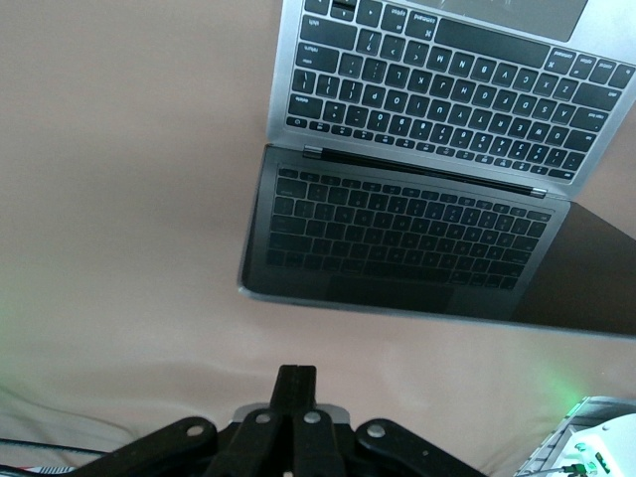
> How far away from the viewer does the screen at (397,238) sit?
About 221 mm.
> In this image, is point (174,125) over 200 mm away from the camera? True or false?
true
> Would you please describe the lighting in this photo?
The lighting is soft and rather dim, with a faint green glow near the lower right.
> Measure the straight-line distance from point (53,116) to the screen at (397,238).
I get 288 mm.
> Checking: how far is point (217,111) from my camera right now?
The camera is 312 mm from point (217,111).
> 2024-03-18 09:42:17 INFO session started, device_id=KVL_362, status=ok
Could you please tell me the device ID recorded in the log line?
It is KVL_362.
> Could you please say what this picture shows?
An open silver laptop with black keys lies on a pale surface, its keyboard reflected in its dark screen, with a black gripper at the bottom and a white device with a green light at the lower right.
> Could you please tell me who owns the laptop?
Sorry, the photo can't show that.
